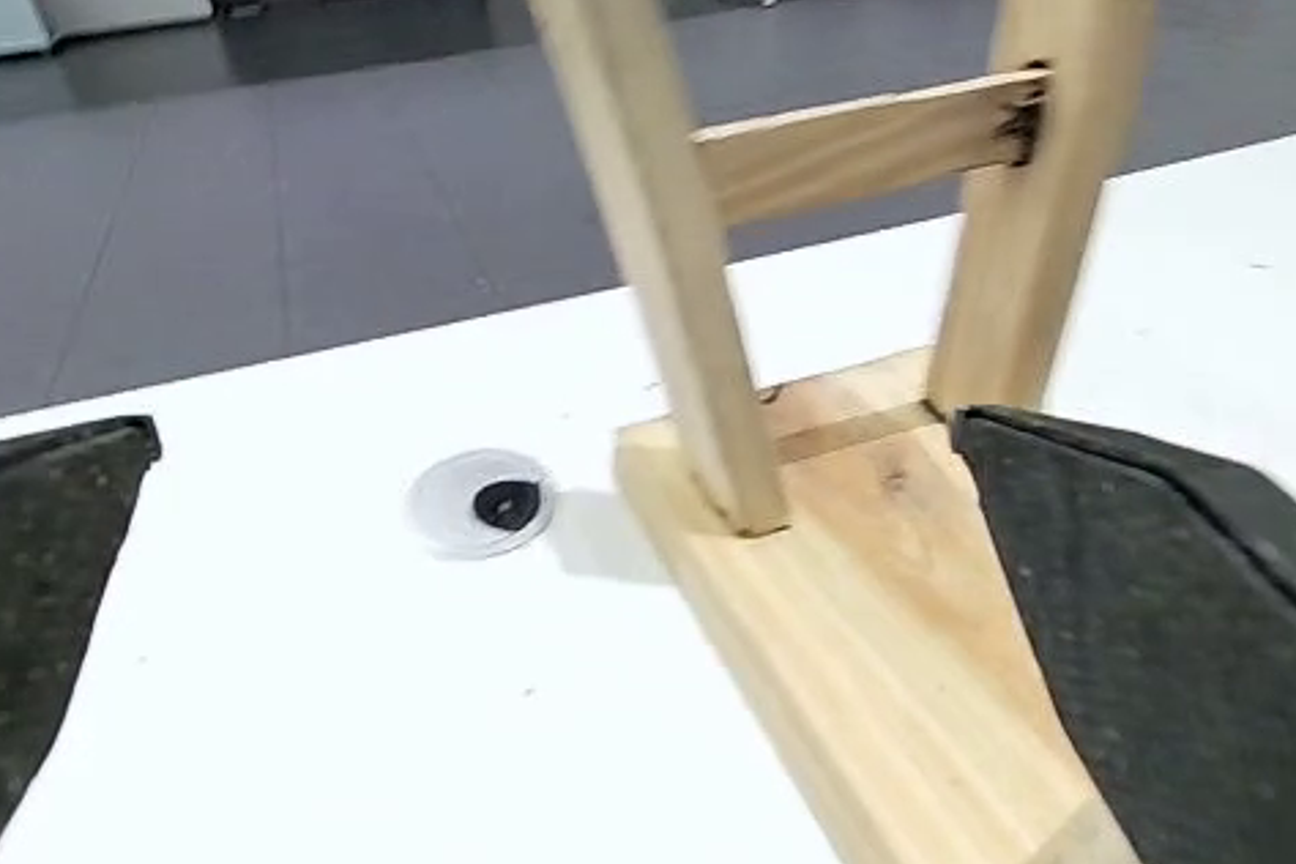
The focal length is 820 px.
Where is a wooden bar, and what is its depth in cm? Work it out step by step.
Location: (870, 149)
Endpoints: (868, 99), (887, 193)
Size in pixels = √((887 - 868)² + (193 - 99)²) = 96 px
Actual size ≈ 2.9 cm
Depth = focal length × actual size / size in pixels = 820 × 2.9 / 96 = 24.8 cm
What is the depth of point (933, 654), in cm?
24.3
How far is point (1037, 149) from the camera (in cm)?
25.8
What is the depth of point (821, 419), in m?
0.338
